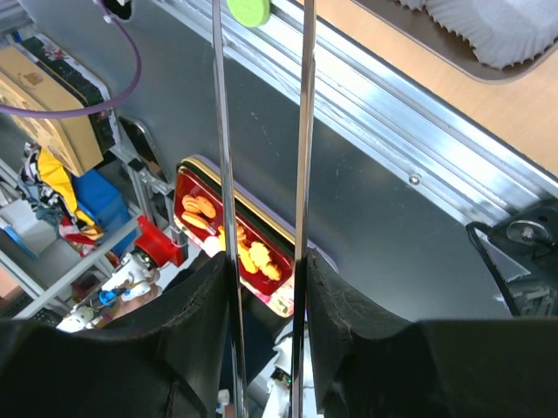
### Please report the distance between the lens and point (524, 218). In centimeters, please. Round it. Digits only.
29

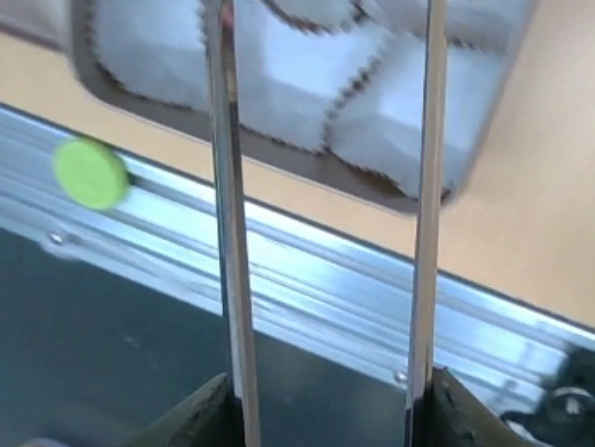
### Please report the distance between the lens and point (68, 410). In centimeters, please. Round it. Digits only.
55

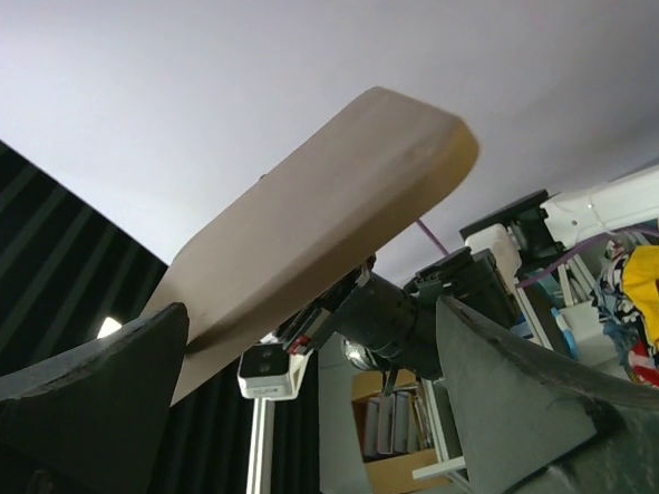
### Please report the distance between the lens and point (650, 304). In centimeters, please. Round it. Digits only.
137

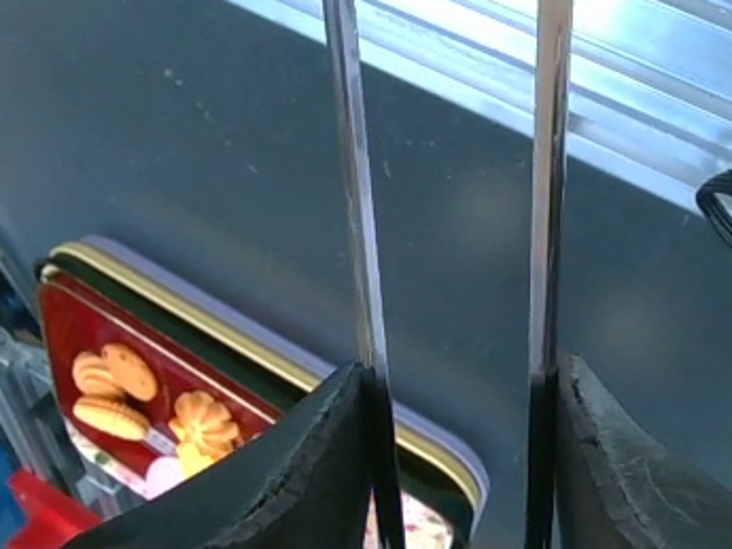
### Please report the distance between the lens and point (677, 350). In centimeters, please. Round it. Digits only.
33

